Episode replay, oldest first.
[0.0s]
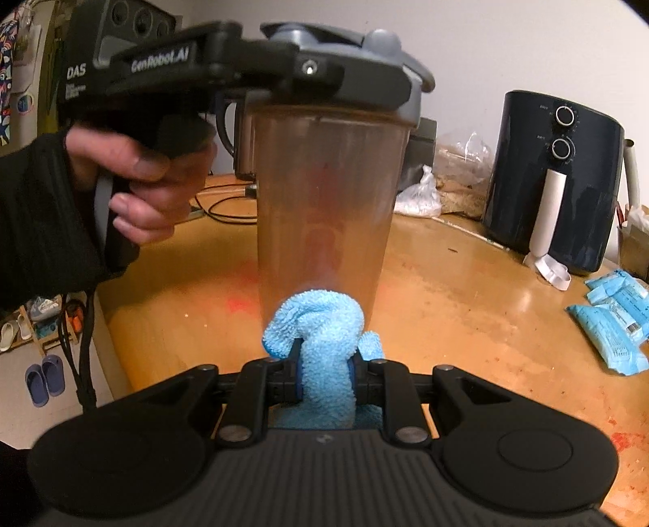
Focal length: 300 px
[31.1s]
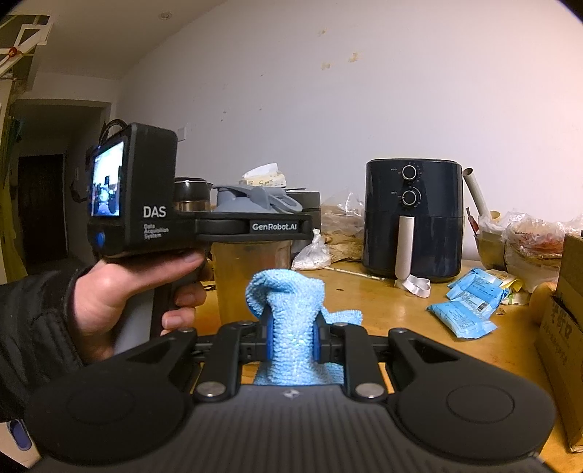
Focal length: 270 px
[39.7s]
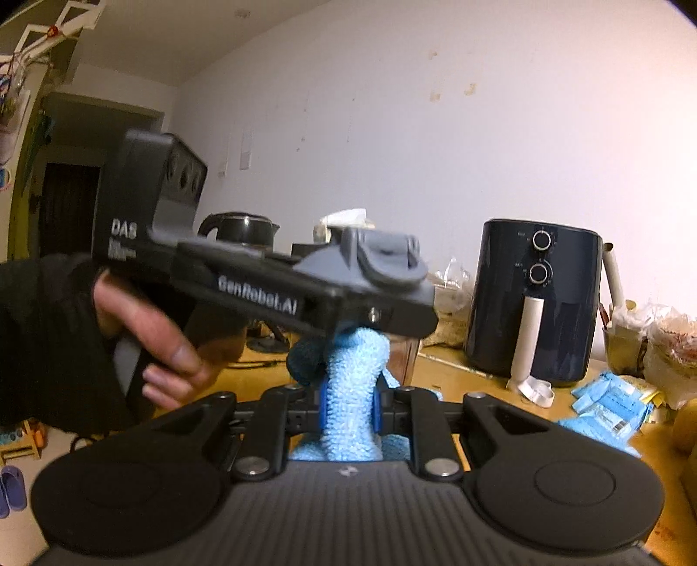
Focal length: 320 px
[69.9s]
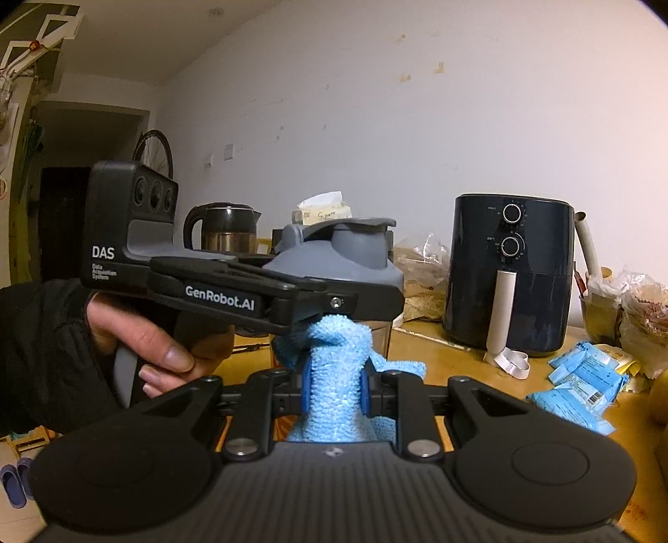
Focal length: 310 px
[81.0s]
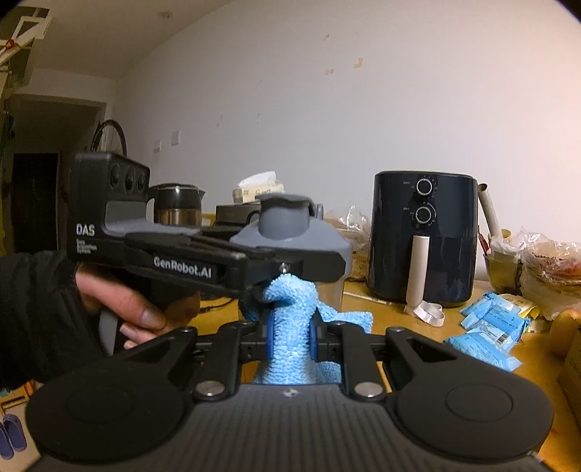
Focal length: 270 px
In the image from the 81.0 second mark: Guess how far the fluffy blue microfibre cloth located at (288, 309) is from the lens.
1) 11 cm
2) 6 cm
1)
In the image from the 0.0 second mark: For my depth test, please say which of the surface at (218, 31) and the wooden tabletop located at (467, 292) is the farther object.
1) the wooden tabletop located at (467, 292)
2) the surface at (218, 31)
1)
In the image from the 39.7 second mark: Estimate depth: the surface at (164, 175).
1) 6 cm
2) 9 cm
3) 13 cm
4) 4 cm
3)
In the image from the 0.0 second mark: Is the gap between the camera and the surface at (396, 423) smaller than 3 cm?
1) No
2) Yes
1)
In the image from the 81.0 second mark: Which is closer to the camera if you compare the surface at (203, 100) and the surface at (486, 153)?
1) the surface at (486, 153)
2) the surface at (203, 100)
1)
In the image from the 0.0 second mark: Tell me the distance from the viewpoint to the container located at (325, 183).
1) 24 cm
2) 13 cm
2)
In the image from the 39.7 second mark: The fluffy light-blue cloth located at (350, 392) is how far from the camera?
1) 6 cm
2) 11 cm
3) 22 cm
2)
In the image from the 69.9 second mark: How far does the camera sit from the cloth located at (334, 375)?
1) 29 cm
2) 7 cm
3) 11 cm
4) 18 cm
3)
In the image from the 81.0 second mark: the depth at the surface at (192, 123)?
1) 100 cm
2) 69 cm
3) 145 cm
3)
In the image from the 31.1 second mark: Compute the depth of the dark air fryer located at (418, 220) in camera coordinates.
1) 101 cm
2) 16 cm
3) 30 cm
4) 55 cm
4)
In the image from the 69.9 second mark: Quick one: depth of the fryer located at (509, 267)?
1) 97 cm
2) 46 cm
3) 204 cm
2)
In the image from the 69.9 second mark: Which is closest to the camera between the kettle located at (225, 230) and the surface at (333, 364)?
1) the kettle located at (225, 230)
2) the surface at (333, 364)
2)
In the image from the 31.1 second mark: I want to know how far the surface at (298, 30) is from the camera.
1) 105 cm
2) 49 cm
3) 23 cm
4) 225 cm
1)
